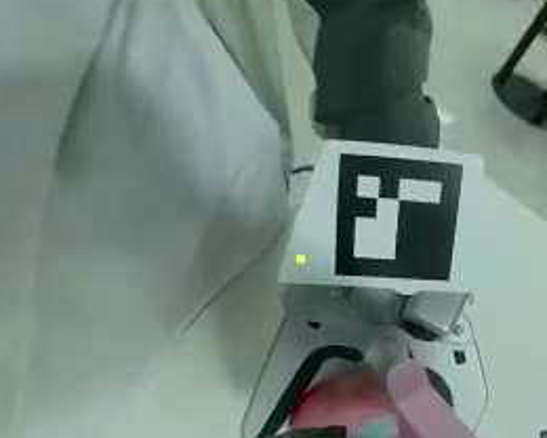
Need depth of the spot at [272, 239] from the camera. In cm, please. 30.8 cm
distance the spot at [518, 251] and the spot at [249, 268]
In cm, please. 29.3 cm
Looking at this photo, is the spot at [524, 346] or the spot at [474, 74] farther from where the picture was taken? The spot at [474, 74]
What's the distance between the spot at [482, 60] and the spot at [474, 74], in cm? 22.8 cm
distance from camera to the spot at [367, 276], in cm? 12.4 cm
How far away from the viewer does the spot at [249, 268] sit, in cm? 29.9 cm
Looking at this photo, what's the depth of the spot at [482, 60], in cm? 169.6 cm
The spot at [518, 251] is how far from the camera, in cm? 28.7 cm
